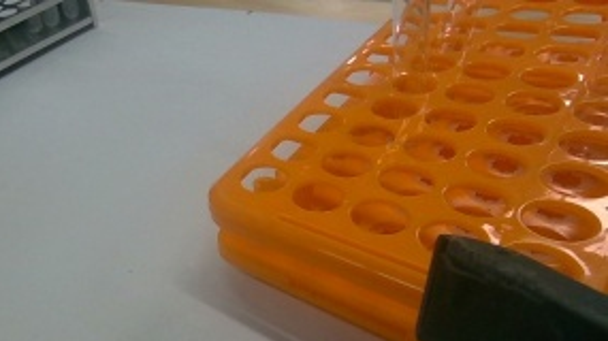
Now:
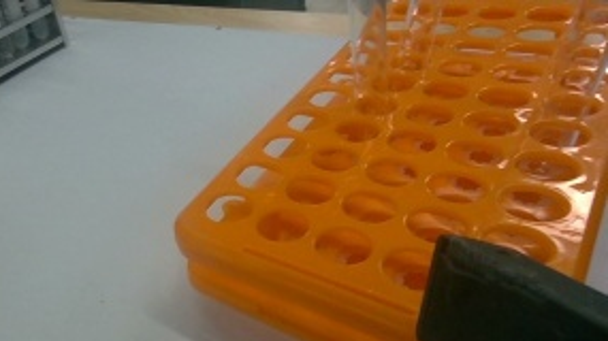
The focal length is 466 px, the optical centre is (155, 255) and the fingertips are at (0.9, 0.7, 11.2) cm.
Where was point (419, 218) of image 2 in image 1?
[456, 193]
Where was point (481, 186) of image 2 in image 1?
[521, 164]
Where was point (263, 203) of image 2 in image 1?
[298, 175]
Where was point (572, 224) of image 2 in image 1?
out of view
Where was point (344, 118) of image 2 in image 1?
[381, 96]
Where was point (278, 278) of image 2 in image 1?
[313, 246]
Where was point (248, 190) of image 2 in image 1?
[283, 163]
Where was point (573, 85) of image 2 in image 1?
out of view
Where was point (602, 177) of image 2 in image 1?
out of view
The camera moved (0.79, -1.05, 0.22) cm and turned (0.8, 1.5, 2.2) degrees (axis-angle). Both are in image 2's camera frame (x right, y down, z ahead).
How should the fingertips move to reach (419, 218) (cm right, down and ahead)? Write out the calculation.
Same point in image 1: (456, 193)
Lens distortion: small
Without the rotation = (456, 193) rotated by (-0.8, -1.5, -2.2) degrees = (436, 189)
Shift in y = 189 - 218 = -29 px
Pixels from centre = 189 - 255 = -66 px
Depth = (focal length × move down - pixels from centre × move ahead) / shift = (466 × (-1.05) - (-66) × 0.22) / (-29) = (-489.3 - (-14.52)) / (-29) = -474.78 / (-29) = 16.4 cm
Right of the camera = (x - centre x) × depth / focal length = (419 - 155) × 16.4 / 466 = 9.3 cm
Down from the camera = (y - centre y) × depth / focal length = (218 - 255) × 16.4 / 466 = -1.3 cm
Offset = (right, down, depth) - fingertips = (9.3, -1.3, 16.4) - (0.9, 0.7, 11.2) = (8.4, -2.0, 5.2) cm
Between the fingers? no
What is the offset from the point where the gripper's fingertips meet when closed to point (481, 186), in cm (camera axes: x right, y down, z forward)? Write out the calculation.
Same point in image 1: (521, 164)
Lens distortion: small
Without the rotation = (521, 164) rotated by (-0.8, -1.5, -2.2) degrees = (497, 159)
Shift in y = 159 - 186 = -27 px
Pixels from centre = 159 - 255 = -96 px
Depth = (focal length × move down - pixels from centre × move ahead) / shift = (466 × (-1.05) - (-96) × 0.22) / (-27) = (-489.3 - (-21.12)) / (-27) = -468.18 / (-27) = 17.3 cm
Right of the camera ≈ 12.3 cm
Down from the camera ≈ -2.6 cm
Offset = (right, down, depth) - fingertips = (12.3, -2.6, 17.3) - (0.9, 0.7, 11.2) = (11.4, -3.3, 6.1) cm
Between the fingers? no
